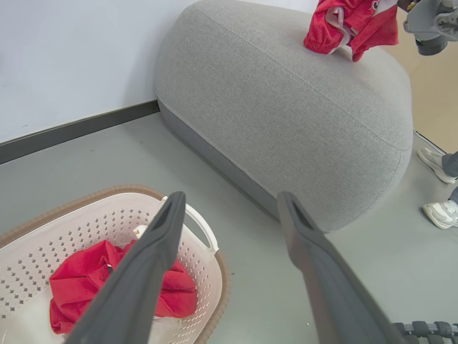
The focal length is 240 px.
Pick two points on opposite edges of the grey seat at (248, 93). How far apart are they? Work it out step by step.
Physical size ≈ 53.5 cm
Opposite edges: (160, 50), (405, 169)
Size in the image = √((405 − 160)² + (169 − 50)²) = 272 px
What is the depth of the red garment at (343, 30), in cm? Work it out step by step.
Physical size ≈ 14.1 cm
Opposite edges: (309, 30), (397, 30)
Size in the image = 397 − 309 = 88 px
Distance = focal length × physical size ÷ size in the image = 240 × 14.1 ÷ 88 = 38.5 cm
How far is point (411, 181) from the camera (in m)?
1.097
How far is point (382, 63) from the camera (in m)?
0.603
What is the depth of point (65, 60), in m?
0.407
